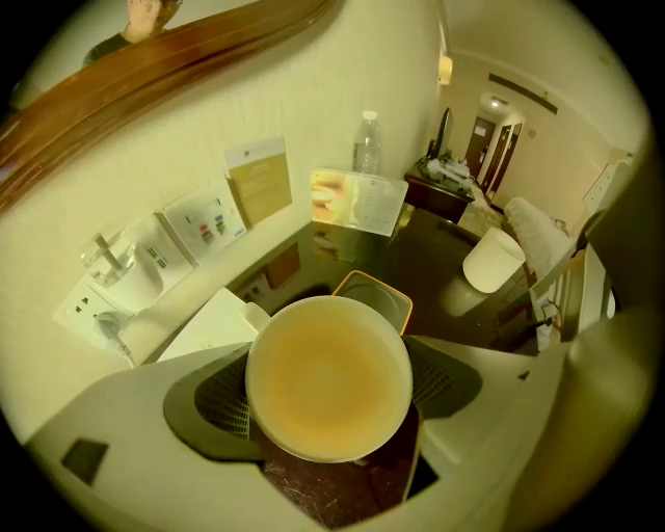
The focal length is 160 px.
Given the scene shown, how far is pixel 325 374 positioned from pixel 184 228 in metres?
0.213

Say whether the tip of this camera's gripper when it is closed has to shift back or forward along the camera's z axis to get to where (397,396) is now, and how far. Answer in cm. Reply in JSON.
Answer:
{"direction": "back", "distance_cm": 3.8}

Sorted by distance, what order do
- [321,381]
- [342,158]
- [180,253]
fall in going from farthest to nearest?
1. [342,158]
2. [180,253]
3. [321,381]

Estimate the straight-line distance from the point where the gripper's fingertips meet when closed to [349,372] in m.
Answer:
0.028

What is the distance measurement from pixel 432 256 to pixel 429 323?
0.148 m

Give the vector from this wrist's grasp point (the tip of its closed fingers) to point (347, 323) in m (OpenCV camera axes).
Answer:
(0.006, -0.013, -0.010)

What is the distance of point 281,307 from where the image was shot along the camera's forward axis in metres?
0.205

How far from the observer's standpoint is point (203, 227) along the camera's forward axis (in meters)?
0.168

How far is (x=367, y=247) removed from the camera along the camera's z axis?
28.8 cm

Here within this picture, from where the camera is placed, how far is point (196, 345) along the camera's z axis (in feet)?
0.511

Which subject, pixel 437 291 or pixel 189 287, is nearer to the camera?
pixel 189 287

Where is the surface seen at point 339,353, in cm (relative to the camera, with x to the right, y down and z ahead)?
(0.9, 6.1, 9.7)

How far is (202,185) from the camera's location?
146mm

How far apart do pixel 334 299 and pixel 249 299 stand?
16.0 centimetres

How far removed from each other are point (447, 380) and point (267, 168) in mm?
298

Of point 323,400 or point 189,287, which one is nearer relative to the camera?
point 323,400

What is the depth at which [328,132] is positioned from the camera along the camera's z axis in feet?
0.865

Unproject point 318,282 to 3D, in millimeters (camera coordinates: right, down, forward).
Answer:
(-12, 29, 235)

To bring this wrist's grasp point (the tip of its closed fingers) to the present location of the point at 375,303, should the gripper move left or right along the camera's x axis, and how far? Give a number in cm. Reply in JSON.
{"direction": "right", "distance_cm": 5.4}

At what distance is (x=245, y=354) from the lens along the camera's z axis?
8.3 cm

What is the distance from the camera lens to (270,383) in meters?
0.079

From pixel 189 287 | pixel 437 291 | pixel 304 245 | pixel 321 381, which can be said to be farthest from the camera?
pixel 304 245

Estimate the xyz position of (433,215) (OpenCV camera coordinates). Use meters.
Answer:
(0.304, -0.135, 0.385)

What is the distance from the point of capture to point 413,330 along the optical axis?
183 mm

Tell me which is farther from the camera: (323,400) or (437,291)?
(437,291)

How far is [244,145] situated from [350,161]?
28.9cm

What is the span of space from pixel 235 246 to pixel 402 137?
35.38 inches
